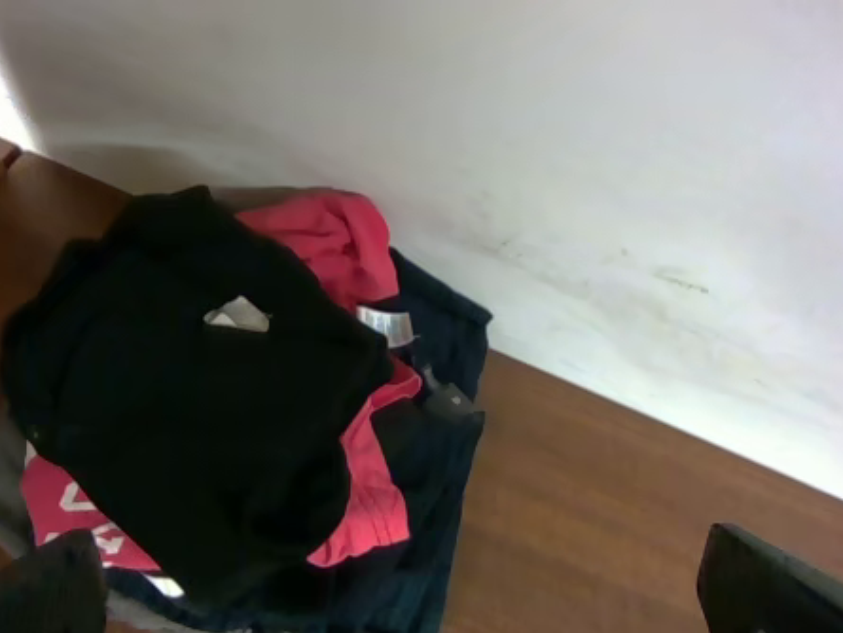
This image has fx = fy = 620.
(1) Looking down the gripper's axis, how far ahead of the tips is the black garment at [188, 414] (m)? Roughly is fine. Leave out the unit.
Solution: 0.19
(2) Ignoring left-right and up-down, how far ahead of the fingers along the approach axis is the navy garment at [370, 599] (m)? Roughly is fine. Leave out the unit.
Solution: 0.20
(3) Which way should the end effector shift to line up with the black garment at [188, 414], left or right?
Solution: left
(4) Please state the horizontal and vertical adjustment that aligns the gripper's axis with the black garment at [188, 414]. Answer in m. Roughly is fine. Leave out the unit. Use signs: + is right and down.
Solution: (-0.11, 0.10)
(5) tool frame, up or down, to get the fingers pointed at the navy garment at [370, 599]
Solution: down
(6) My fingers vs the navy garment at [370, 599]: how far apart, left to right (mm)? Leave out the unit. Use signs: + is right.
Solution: -22
